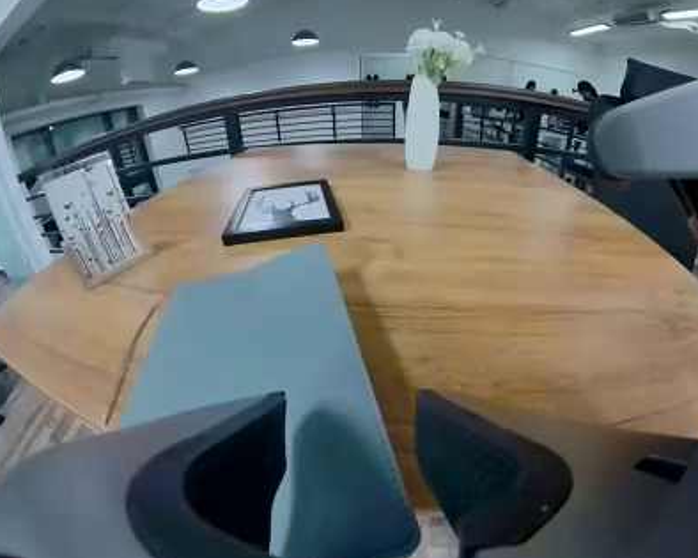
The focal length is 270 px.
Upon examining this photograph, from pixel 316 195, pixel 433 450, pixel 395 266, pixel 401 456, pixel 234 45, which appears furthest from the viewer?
pixel 234 45

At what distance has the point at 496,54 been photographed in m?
4.16

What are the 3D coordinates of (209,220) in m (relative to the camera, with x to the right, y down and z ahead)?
(-0.219, -0.091, 0.388)

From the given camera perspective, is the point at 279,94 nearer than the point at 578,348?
No

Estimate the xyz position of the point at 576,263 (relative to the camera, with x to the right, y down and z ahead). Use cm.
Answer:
(26.8, -1.6, 26.0)

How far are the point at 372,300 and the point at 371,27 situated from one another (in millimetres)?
6306

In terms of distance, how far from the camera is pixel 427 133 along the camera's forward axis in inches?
20.87

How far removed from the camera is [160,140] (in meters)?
5.43

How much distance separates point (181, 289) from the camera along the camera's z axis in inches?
8.39

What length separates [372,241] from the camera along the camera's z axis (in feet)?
1.02

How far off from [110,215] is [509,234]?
51.0cm

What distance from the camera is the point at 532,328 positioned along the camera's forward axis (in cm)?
19.1

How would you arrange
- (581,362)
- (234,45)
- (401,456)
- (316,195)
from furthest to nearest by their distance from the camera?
(234,45) > (316,195) > (581,362) > (401,456)

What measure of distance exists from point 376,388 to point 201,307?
5.07 inches

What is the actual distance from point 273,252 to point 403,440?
23.7 centimetres

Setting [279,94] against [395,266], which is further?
[279,94]

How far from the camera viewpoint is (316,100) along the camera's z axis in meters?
0.93

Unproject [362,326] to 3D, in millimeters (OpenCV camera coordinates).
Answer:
(10, 37, 206)

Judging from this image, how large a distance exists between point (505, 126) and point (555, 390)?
5149 millimetres

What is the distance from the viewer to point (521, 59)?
162.47 inches

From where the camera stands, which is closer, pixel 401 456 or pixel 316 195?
pixel 401 456

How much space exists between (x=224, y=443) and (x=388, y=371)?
0.413ft

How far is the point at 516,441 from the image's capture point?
0.05 m
